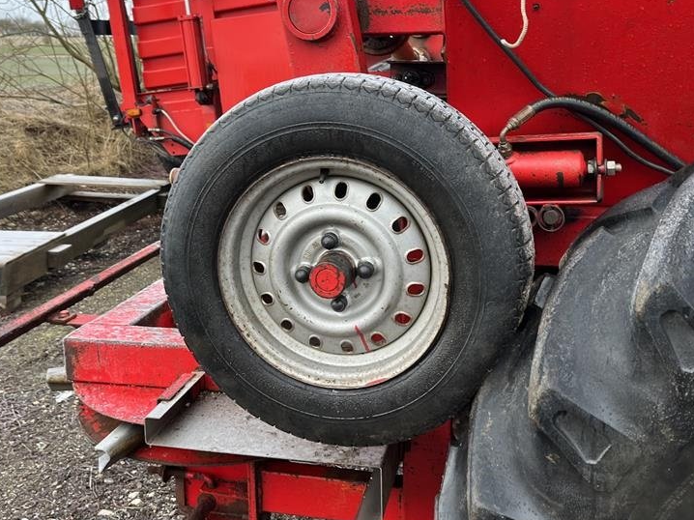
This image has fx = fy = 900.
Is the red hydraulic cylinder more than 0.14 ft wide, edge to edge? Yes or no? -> Yes
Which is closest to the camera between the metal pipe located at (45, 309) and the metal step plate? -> The metal step plate is nearer the lens.
